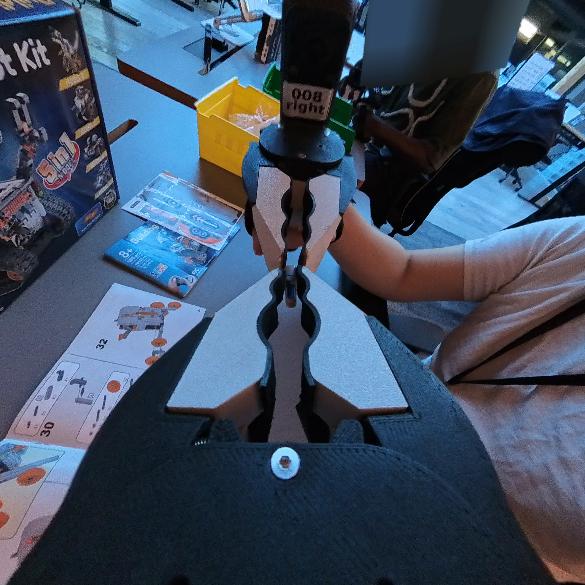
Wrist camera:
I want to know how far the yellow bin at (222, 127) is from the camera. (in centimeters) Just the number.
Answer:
46.8
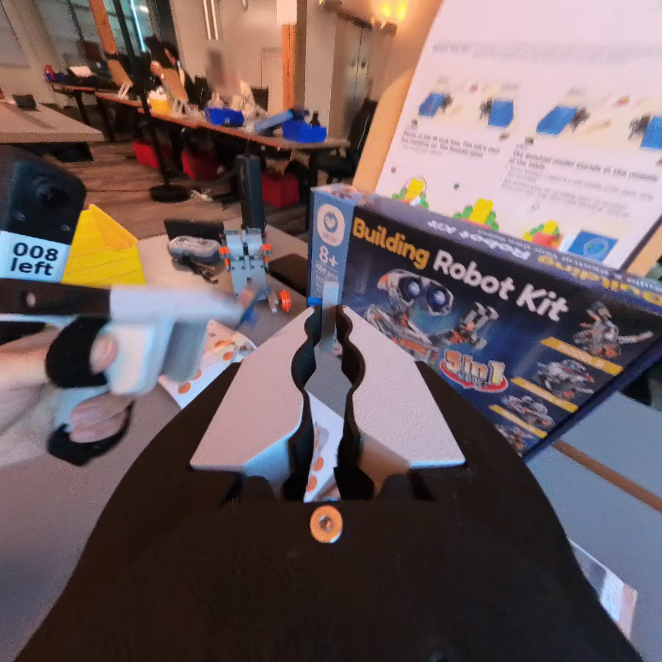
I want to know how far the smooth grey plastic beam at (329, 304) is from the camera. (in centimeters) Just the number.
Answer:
14.2
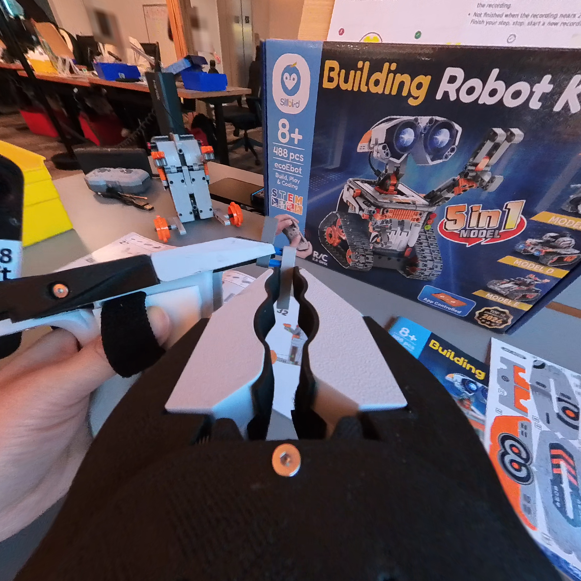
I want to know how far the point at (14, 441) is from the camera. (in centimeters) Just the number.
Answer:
10.0
